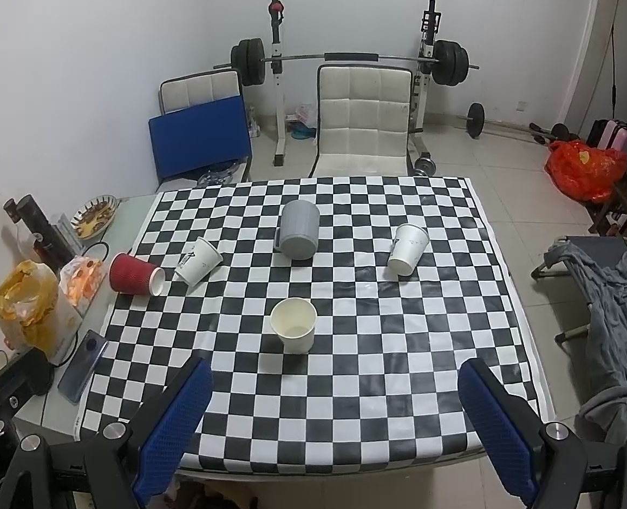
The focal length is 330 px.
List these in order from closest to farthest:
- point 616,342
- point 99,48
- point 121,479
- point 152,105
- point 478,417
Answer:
point 121,479
point 478,417
point 99,48
point 616,342
point 152,105

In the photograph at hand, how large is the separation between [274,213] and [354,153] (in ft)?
2.666

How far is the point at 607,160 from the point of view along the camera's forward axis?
158.2 centimetres

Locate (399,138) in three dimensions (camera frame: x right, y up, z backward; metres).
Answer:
(0.382, 0.526, -1.409)

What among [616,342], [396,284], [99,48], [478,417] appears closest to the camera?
[478,417]

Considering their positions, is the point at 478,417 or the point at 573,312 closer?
the point at 478,417

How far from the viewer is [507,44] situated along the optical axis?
1910 millimetres

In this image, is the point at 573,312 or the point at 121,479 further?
the point at 573,312

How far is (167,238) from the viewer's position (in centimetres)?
78.4

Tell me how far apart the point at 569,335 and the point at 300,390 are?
141.1 cm

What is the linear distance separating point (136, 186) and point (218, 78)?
0.612 meters

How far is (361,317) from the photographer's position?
61.8cm

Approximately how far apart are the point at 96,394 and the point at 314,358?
45.2 centimetres

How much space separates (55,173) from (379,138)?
128.9 cm

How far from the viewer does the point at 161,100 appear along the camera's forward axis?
138.8cm

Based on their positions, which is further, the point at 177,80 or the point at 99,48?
the point at 177,80

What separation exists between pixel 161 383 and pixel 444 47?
227.0cm

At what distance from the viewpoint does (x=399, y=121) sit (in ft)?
4.460

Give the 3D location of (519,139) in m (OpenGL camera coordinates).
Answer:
(1.832, 1.070, -2.471)

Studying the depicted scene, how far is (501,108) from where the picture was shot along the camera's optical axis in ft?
7.806

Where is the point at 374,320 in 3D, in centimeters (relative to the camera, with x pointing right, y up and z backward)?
(11.5, -12.4, -61.2)

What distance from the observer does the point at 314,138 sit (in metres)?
2.417

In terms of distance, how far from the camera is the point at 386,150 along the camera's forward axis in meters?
1.453
